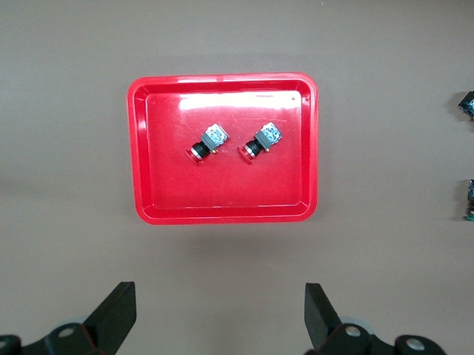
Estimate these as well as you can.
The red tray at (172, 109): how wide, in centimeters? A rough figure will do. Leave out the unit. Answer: 33
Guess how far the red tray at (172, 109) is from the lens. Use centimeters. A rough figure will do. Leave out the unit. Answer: 52
